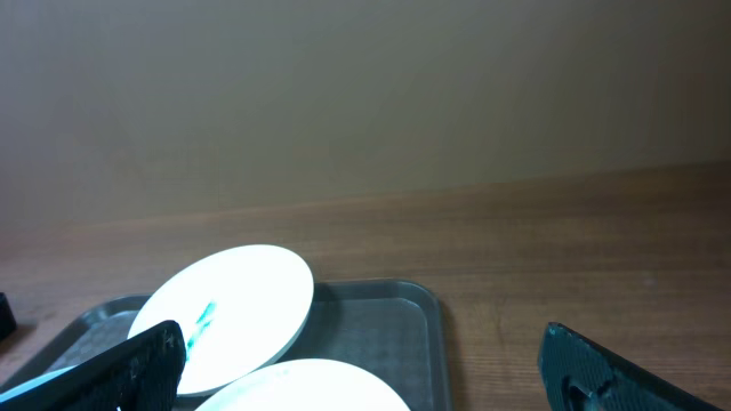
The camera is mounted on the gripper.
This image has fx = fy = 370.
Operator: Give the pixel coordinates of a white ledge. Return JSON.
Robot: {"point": null}
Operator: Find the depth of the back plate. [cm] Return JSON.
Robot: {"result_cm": 38.5}
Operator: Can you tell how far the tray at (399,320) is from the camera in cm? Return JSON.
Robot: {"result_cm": 35.8}
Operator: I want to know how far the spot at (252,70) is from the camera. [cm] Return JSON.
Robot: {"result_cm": 56.2}
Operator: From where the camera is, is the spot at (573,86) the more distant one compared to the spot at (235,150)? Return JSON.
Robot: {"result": false}
